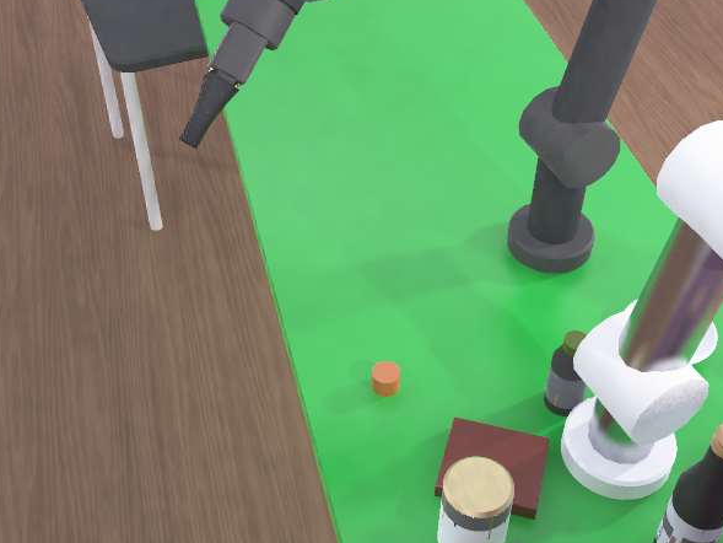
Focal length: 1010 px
> Is the can at (475,511) nearer to the camera than the cylinder at (386,378), or the other way round?
can
> Which one is less deep in the scene, the surface at (646,467) or the surface at (34,172)?
surface at (646,467)
> How far away from the viewer does the bottle at (565,377) sit (millimetres)?
1182
> please estimate depth for the surface at (652,317)
[millimetres]
1005
> Tell me the distance from the viewpoint to the surface at (578,361). [millimetres]
1100
> Can you tell how far the surface at (14,535) is from the camera (millimetres)?
1798
> quick check: the surface at (604,394) or the surface at (716,397) closer to cam?
surface at (604,394)
